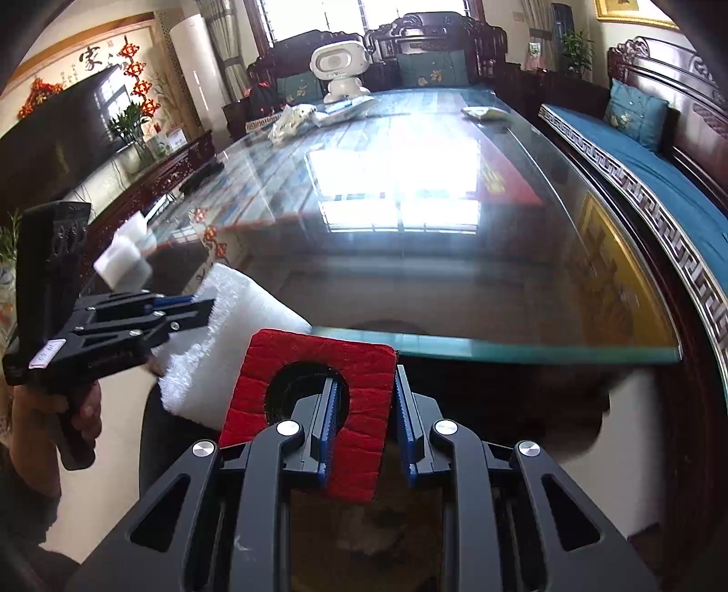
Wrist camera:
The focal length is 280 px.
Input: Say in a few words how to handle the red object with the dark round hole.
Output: Grip it gently by its sides
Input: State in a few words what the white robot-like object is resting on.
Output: The far end of the table
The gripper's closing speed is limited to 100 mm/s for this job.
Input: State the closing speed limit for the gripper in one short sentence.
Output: The closing speed limit is 100 mm/s.
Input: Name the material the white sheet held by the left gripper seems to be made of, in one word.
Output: Foam
Input: Let me know the depth of the spot at [288, 122]. Report lengths in inches.
Output: 24.5 inches
Input: Is the small wrapper at [484, 113] at a shallower depth than the white robot toy at [339, 68]? True or false?
Output: true
